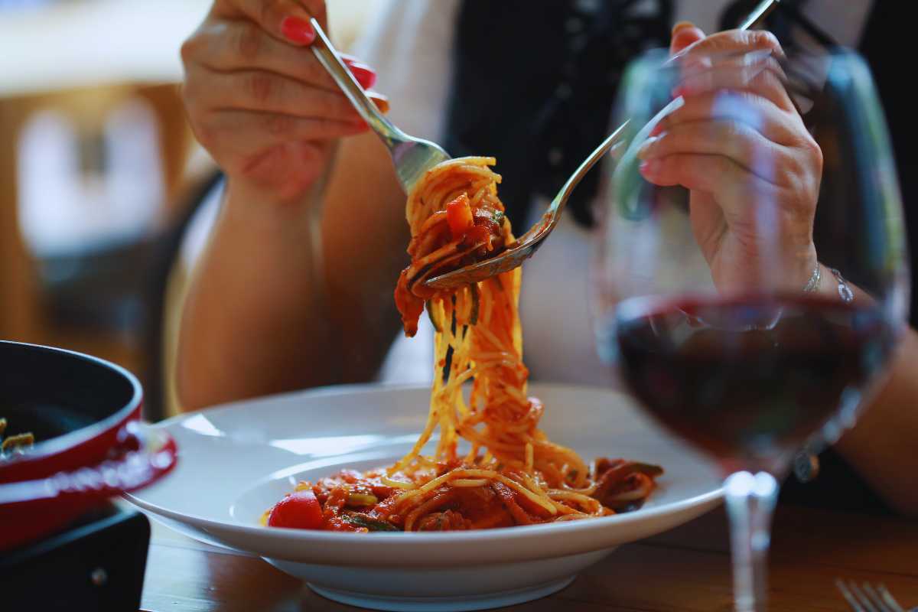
**What's the biggest dimension of the cherry tomato half?**
2.5 centimeters

**Give me the depth of the silver fork seen at (385, 130).**
83.4 centimeters

**Give me a length estimate for the plate rim.**
23.3 centimeters

**Can you measure the silver fork seen at (385, 130) to the plate rim seen at (416, 538)?**
31.3 centimeters

**Which of the two, the plate rim or the cherry tomato half, is further from the camera?**
the cherry tomato half

